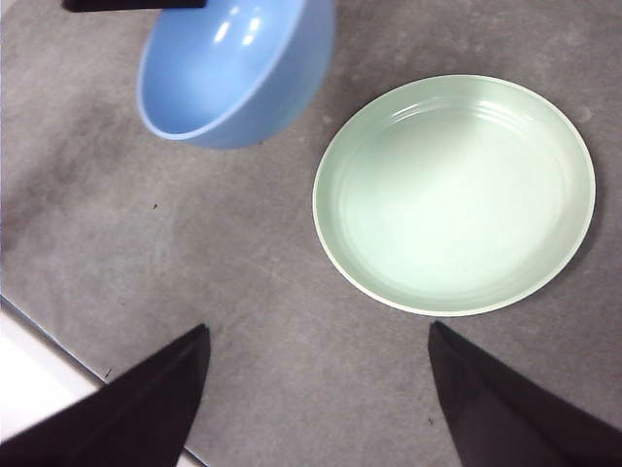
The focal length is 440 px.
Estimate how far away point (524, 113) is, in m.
0.340
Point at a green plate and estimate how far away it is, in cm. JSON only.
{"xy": [454, 190], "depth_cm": 34.3}
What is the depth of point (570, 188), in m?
0.310
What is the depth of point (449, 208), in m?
0.339
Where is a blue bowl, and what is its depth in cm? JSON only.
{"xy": [231, 68], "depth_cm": 30.0}
